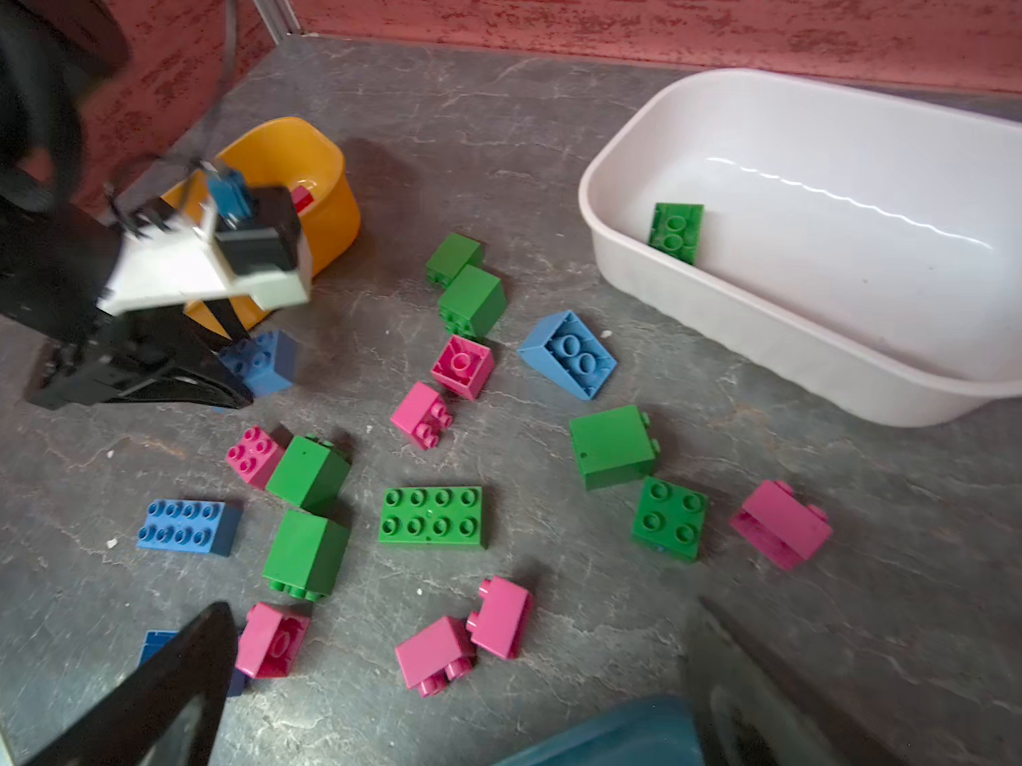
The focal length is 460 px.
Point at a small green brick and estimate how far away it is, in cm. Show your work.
Pixel: (426, 515)
Edges: (382, 517), (481, 517)
Apparent size = 481 − 382 = 99 px
Physical size ≈ 6.0 cm
Distance = focal length × physical size / apparent size = 460 × 6.0 / 99 = 27.9 cm
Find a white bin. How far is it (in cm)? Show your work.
Pixel: (901, 269)
Edges: (816, 394), (881, 94)
Apparent size = √((881 − 816)² + (394 − 94)²) = 307 px
Physical size ≈ 17.3 cm
Distance = focal length × physical size / apparent size = 460 × 17.3 / 307 = 25.9 cm
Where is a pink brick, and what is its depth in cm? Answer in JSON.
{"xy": [787, 529], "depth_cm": 21.3}
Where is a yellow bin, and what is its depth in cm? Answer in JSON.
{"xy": [286, 154], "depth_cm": 47.4}
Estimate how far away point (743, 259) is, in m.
0.316
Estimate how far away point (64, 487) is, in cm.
39.2
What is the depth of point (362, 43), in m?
0.639
